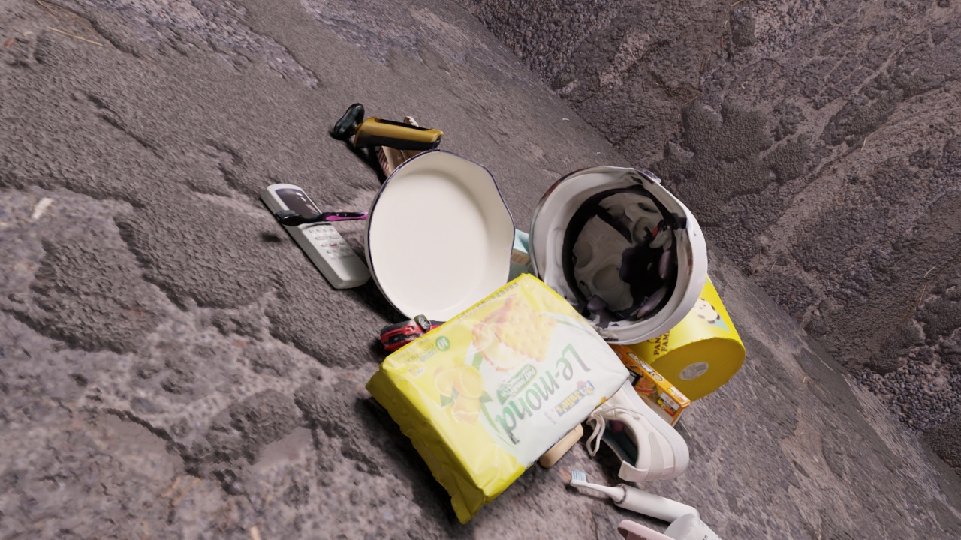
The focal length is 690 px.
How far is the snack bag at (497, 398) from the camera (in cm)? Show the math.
Edge pixels: (419, 455), (584, 317)
Physical size ~ 21.0 cm
Size in the image = sqrt((584 - 419)**2 + (455 - 317)**2) = 215 px
Depth = focal length * physical size / size in the image = 690 * 21.0 / 215 = 67.4 cm
